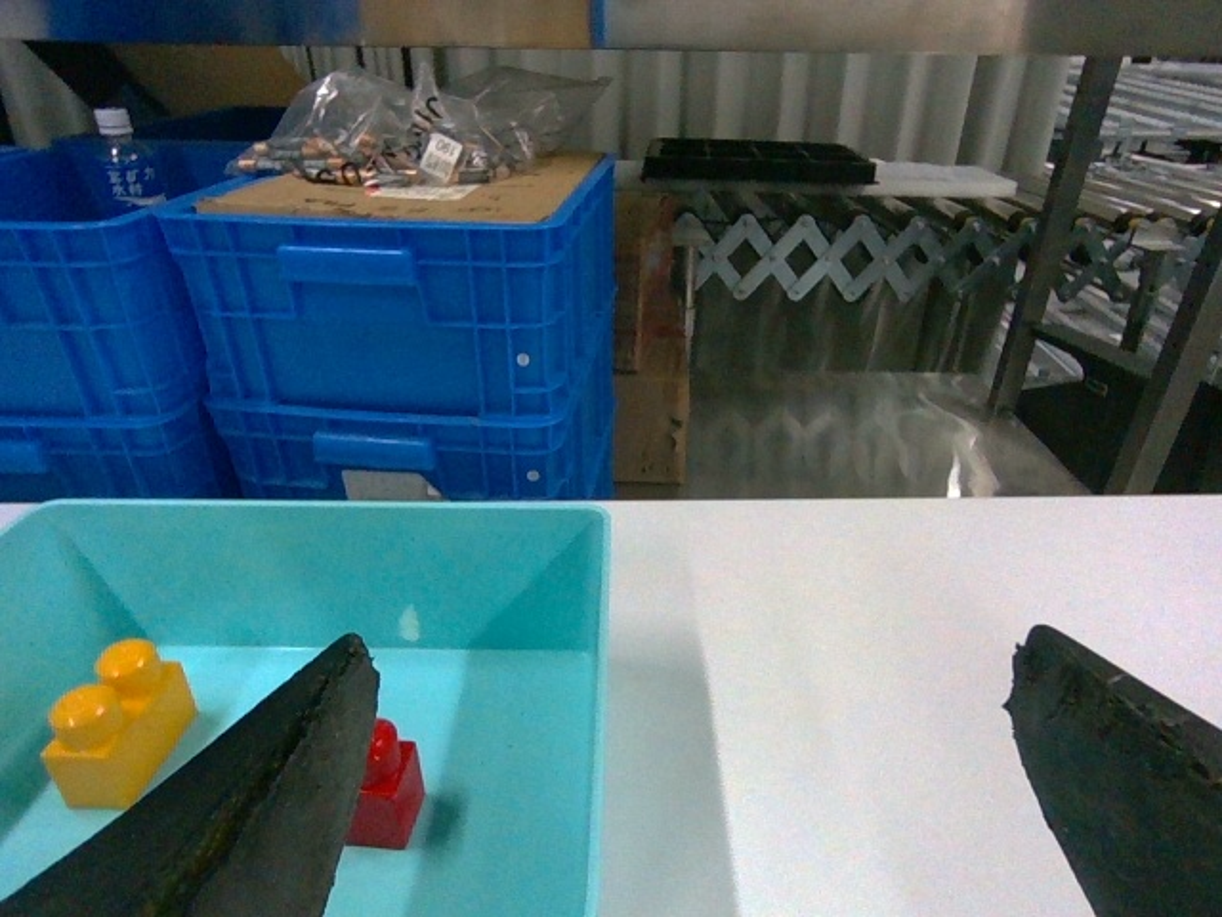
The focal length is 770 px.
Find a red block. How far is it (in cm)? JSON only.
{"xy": [392, 791], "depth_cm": 32.8}
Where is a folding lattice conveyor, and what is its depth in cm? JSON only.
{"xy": [860, 251], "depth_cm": 149.5}
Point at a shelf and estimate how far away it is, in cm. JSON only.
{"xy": [1054, 230], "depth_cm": 121.2}
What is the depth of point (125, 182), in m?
0.844
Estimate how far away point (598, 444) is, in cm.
90.7
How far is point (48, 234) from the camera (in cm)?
54.9
